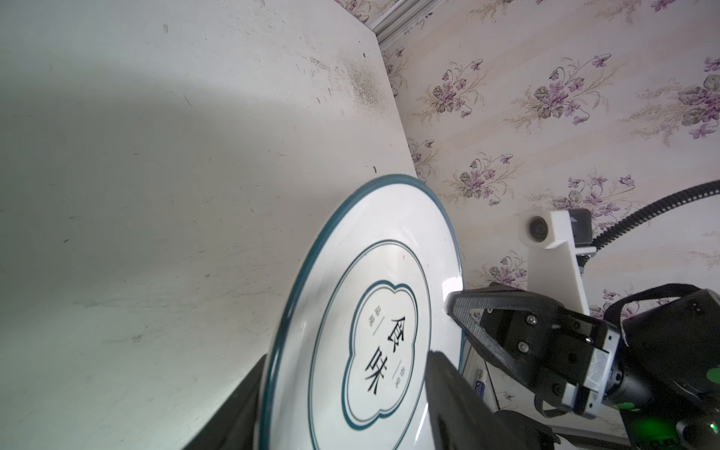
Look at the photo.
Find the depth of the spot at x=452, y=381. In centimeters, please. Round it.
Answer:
7 cm.
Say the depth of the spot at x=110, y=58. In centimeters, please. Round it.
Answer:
18 cm.
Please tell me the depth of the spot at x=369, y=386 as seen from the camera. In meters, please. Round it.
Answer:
0.13 m.
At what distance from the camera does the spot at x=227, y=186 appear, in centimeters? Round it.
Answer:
23 cm.
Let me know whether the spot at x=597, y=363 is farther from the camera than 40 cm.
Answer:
No.
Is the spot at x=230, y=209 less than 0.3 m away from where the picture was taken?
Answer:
Yes.
